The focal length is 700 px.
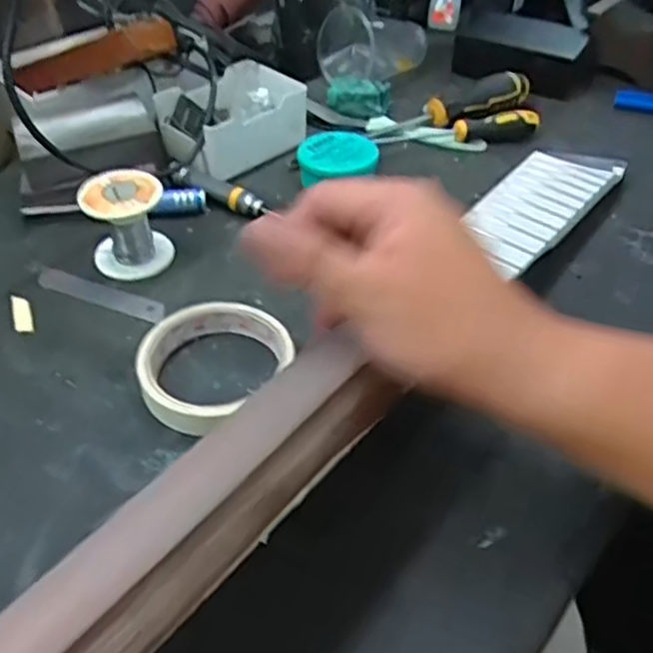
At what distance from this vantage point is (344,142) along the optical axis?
0.553 metres

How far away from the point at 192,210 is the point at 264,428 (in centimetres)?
29.0

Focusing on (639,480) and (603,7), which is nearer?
(639,480)

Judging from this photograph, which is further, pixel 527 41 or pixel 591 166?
pixel 527 41

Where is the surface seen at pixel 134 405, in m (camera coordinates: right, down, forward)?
(-0.111, 0.046, 0.402)

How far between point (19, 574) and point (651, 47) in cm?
75.6

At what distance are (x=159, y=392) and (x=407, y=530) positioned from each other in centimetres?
15.4

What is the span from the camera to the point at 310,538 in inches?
13.24

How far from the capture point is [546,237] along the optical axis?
479mm

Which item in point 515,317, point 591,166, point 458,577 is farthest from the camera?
point 591,166

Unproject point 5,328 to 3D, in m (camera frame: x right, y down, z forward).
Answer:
(-0.207, 0.002, 0.450)

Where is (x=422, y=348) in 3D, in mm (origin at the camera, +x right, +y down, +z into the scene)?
(40, 9, 292)

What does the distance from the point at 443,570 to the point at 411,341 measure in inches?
4.81

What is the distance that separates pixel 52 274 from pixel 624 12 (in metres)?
0.610

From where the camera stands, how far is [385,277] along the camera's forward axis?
0.961 feet

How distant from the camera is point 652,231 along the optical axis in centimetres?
52.9

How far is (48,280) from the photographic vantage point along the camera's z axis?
0.484 metres

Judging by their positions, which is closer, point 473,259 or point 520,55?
point 473,259

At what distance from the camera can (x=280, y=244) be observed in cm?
29.5

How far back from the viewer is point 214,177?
22.21 inches

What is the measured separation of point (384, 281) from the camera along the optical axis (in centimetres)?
29.2

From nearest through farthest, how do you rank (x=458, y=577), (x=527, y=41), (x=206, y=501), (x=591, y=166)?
1. (x=206, y=501)
2. (x=458, y=577)
3. (x=591, y=166)
4. (x=527, y=41)

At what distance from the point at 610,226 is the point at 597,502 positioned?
0.809 feet
